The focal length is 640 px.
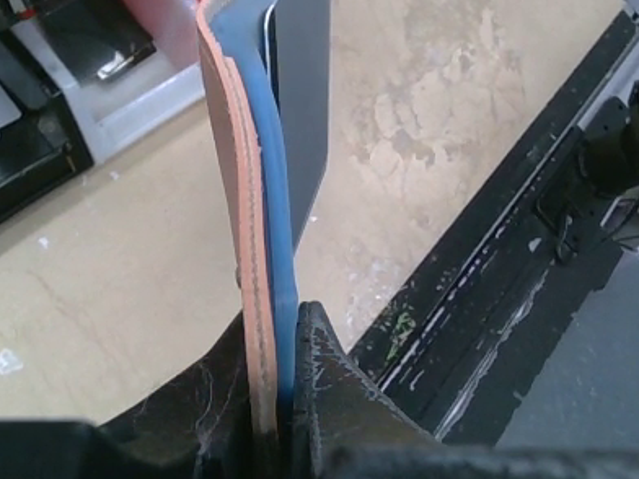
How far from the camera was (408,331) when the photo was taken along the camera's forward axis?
1.812 ft

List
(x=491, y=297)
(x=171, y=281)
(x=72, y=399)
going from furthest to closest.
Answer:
(x=491, y=297)
(x=171, y=281)
(x=72, y=399)

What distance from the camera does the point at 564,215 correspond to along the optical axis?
63.9 cm

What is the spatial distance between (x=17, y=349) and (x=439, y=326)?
0.337 metres

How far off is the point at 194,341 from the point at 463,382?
237mm

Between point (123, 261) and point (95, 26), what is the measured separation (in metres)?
0.188

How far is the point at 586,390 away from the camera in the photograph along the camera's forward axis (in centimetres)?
60.4

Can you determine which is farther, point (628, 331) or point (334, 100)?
point (628, 331)

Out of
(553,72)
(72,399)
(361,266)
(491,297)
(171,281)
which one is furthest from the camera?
(553,72)

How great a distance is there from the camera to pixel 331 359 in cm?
10.6

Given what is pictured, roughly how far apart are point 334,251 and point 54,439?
20.02 inches

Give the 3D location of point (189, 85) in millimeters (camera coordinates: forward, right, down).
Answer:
(481, -99, -118)

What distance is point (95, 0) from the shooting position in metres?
0.497

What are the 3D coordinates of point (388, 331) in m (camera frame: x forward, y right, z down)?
(0.545, 0.059, 0.078)

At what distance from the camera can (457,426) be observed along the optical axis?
1.779ft

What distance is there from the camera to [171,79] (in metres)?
0.471

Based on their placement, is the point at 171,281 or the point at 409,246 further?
the point at 409,246

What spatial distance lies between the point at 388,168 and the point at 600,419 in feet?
1.022

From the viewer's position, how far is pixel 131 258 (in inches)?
18.61

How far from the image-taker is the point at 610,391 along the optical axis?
616mm

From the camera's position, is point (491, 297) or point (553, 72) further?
point (553, 72)

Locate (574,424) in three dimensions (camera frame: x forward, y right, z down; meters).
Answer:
(0.589, 0.236, 0.170)

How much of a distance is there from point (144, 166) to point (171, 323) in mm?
123
